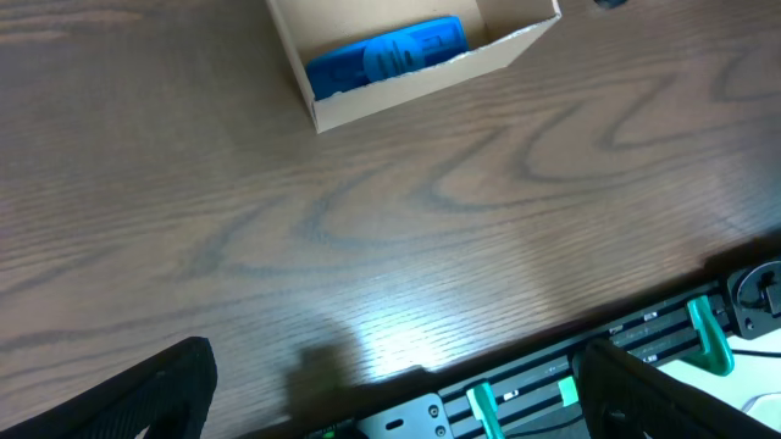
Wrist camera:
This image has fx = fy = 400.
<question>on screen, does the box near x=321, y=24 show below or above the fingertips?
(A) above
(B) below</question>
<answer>A</answer>
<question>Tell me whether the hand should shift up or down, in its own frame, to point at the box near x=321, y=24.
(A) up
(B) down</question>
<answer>A</answer>
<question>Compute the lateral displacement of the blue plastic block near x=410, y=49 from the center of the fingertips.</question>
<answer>right by 15 mm</answer>
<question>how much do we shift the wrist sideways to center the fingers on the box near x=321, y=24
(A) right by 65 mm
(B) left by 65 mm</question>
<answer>B</answer>
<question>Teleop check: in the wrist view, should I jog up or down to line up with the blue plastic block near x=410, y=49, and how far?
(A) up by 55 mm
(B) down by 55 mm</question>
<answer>A</answer>
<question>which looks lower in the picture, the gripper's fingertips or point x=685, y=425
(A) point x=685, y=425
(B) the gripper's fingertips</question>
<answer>A</answer>
